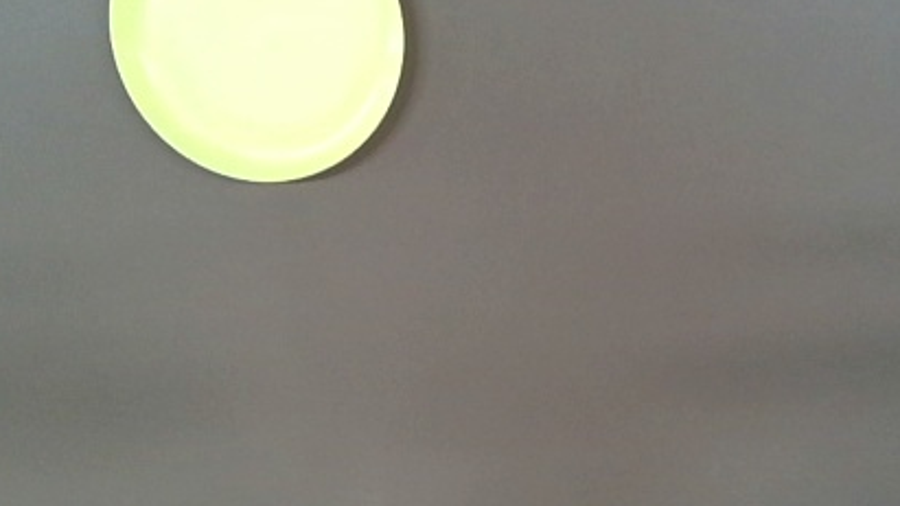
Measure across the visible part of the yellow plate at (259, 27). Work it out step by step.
Real size ≈ 18.6 cm
Edges: (110, 29), (404, 29)
Size in pixels = 404 - 110 = 294 px
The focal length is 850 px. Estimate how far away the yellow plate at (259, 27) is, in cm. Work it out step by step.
Depth = focal length · real size / size in pixels = 850 · 18.6 / 294 = 53.8 cm
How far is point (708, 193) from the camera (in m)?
0.587
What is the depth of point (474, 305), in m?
0.611
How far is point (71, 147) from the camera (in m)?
0.575
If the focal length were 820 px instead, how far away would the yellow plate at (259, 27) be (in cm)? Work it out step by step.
Depth = focal length · real size / size in pixels = 820 · 18.6 / 294 = 51.9 cm
